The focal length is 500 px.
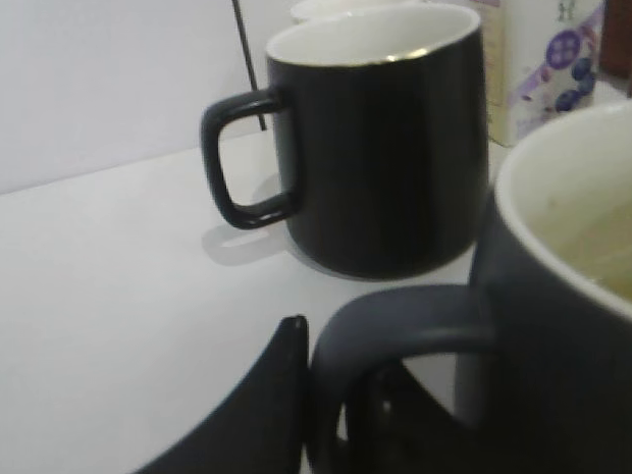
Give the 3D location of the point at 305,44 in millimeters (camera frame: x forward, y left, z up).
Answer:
(212, 5, 82)

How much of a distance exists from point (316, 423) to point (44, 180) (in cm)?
30.2

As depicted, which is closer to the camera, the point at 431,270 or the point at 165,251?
the point at 431,270

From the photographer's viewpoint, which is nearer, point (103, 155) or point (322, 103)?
point (322, 103)

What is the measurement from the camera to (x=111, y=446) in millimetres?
155

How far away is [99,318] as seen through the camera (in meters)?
0.21

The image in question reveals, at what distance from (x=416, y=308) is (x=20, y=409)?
0.15 m

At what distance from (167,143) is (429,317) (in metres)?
0.29

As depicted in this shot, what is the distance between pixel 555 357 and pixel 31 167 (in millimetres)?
334

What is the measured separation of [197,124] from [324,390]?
0.912 feet

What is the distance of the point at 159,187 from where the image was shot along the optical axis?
0.976 feet

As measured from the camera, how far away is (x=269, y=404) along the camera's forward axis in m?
0.08

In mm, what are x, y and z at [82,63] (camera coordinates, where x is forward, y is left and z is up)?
(299, 140, 104)

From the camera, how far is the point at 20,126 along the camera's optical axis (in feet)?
1.01

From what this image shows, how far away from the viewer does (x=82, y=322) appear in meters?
0.20

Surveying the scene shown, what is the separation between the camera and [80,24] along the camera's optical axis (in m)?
0.29

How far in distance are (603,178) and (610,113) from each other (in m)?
0.01

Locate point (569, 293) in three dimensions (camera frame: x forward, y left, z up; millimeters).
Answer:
(68, -34, -8)

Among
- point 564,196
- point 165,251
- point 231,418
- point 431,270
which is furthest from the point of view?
point 165,251

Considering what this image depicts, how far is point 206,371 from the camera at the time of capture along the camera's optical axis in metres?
0.17

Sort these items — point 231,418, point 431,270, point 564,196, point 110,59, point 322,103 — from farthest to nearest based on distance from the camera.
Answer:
point 110,59, point 431,270, point 322,103, point 564,196, point 231,418

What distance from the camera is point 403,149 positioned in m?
0.17

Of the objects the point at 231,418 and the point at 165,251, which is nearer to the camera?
the point at 231,418
